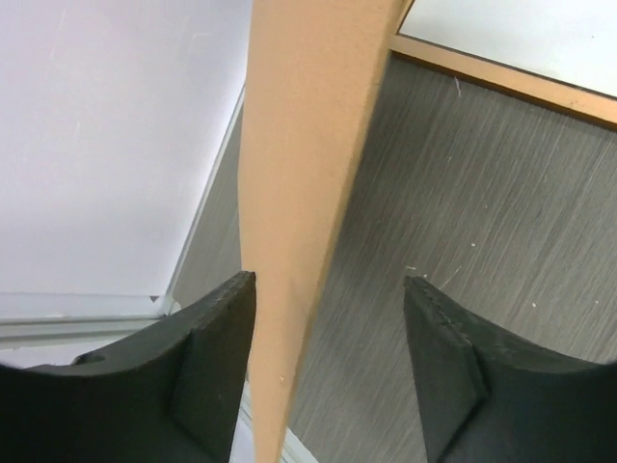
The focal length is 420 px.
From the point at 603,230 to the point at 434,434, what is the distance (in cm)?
28.6

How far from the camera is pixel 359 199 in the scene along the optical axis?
468 mm

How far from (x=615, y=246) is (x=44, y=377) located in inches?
14.32

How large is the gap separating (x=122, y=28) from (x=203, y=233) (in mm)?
293

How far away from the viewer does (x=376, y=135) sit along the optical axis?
0.463m

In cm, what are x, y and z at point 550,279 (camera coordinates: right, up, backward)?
(19.8, -3.9, -32.6)

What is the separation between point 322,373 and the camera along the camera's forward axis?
1.545 feet

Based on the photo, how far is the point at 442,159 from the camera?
0.405m

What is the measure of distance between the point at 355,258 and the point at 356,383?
134mm

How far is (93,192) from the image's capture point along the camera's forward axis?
0.586m

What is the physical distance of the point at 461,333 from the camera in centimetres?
8.8

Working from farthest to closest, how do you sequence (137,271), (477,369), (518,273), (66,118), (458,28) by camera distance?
(137,271) > (66,118) > (458,28) > (518,273) > (477,369)

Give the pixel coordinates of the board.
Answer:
(304, 145)

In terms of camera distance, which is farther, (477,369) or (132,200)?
(132,200)

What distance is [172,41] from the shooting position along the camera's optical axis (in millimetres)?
566

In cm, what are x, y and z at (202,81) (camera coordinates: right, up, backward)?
(-15.2, 21.7, -61.4)

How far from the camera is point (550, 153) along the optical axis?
0.338 meters

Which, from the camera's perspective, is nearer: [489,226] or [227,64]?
[489,226]
